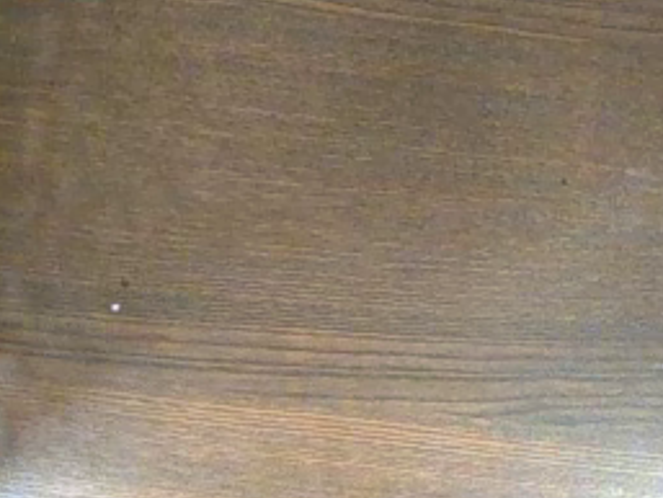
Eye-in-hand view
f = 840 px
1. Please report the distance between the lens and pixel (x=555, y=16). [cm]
Approximately 35 cm.
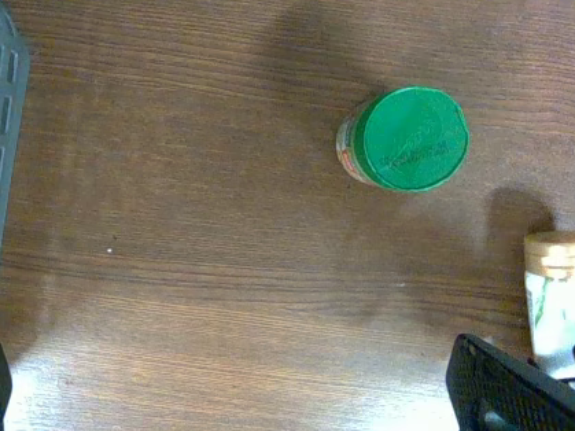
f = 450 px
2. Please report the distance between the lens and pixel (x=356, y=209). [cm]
Approximately 38 cm.
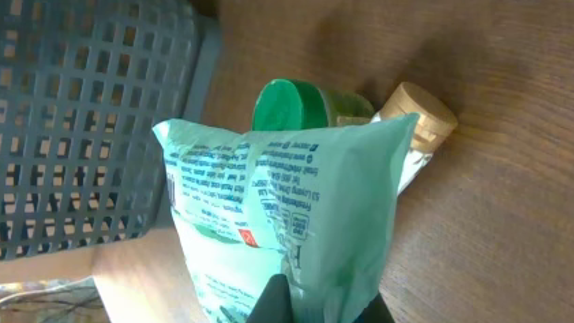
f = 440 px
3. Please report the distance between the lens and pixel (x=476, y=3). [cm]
Approximately 29 cm.
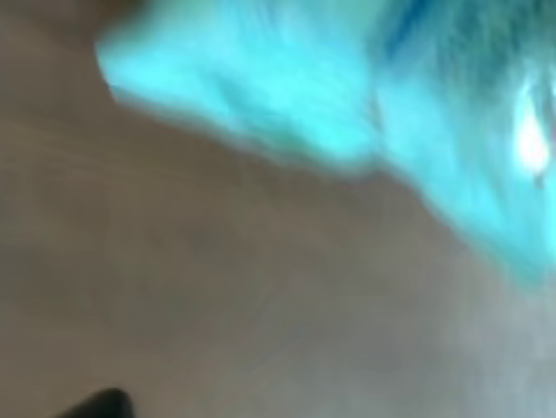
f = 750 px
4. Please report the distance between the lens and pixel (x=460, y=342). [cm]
Approximately 17 cm.
